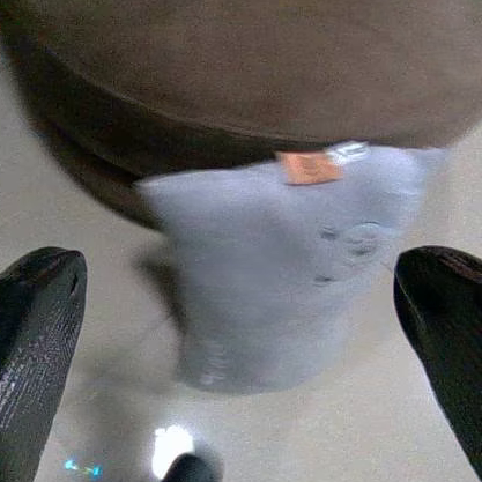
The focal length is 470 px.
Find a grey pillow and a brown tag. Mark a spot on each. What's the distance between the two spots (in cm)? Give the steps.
Grey pillow: pixel (275, 257), depth ~ 44.8 cm
Brown tag: pixel (309, 168), depth ~ 44.8 cm
Offset in the image plane ~ 9.1 cm
Depth offset = 44.8 - 44.8 = 0.0 cm
Straight-line distance = sqrt(offset in the image plane**2 + depth offset**2) = sqrt(9.1**2 + 0.0**2) = 9.1 cm
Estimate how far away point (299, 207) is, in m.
0.43
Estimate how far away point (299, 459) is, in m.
0.68
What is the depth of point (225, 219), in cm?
43.1
